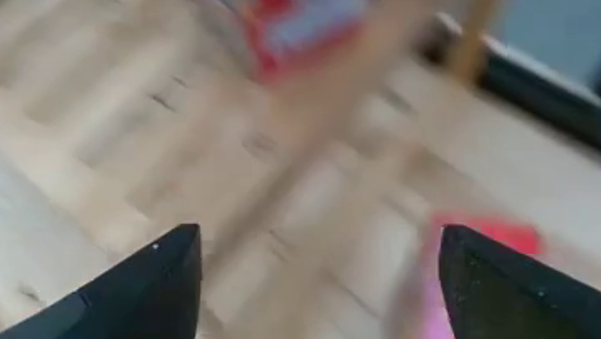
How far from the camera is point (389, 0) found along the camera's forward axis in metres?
0.203

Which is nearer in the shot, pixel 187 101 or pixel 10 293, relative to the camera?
pixel 187 101

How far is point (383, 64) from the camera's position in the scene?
19.8 centimetres

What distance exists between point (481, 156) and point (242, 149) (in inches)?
8.54

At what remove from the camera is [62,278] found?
0.349m

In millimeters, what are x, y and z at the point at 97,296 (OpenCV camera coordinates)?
(-27, 17, 72)

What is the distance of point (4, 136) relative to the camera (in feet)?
0.633

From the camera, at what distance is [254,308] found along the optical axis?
30.8 centimetres

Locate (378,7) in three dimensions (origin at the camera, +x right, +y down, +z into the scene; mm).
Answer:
(29, -60, 201)

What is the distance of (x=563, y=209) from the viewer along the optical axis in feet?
1.095

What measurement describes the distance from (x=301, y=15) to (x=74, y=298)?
0.124m

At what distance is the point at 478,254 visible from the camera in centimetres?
9.2

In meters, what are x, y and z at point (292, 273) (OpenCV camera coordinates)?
(-0.005, 0.061, 0.320)

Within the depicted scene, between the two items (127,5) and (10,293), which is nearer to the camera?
(127,5)

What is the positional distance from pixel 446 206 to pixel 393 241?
41mm

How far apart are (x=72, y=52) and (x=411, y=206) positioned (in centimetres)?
21.5

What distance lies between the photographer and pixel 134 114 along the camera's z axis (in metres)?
0.195

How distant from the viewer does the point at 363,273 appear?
31.9cm

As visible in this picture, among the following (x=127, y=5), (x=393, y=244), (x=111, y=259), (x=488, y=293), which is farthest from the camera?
(x=393, y=244)

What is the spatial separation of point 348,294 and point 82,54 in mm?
193

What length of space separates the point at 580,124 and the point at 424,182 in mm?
101

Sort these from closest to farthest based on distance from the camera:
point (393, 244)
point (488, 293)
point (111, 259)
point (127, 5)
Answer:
point (488, 293) → point (111, 259) → point (127, 5) → point (393, 244)

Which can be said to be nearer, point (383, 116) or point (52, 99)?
point (52, 99)
